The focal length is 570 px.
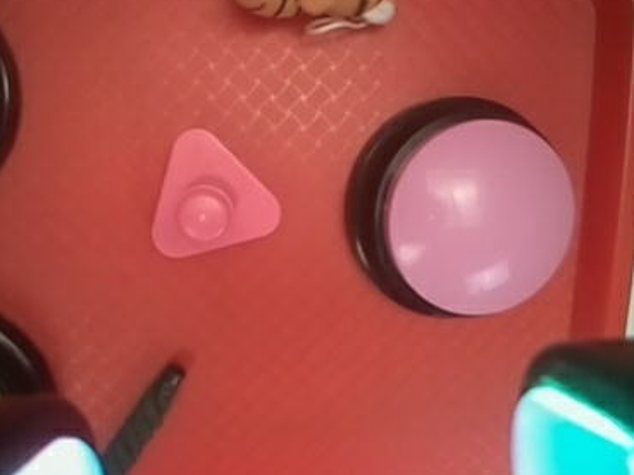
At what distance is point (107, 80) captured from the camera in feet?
0.67

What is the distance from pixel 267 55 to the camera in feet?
0.69

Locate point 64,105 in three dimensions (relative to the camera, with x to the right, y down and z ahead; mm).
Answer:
(-92, -48, 204)

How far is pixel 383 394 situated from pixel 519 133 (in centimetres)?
12.2

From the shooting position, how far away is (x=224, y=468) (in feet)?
0.79

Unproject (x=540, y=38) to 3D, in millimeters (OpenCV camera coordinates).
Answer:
(89, -79, 222)

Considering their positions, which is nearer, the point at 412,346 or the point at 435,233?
the point at 435,233

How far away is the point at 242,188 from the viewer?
204mm

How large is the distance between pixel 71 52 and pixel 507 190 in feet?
0.53

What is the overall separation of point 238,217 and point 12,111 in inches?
3.51

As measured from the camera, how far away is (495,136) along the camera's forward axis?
193 millimetres

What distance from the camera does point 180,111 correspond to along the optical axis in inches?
8.25

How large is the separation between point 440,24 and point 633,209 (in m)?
0.11

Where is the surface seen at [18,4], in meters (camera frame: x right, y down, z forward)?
(-0.106, -0.083, 0.195)

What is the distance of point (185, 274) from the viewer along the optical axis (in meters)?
0.22

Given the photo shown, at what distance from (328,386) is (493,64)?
5.79 inches

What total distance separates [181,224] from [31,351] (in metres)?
0.10

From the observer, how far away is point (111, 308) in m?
0.22

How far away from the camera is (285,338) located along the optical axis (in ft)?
0.76
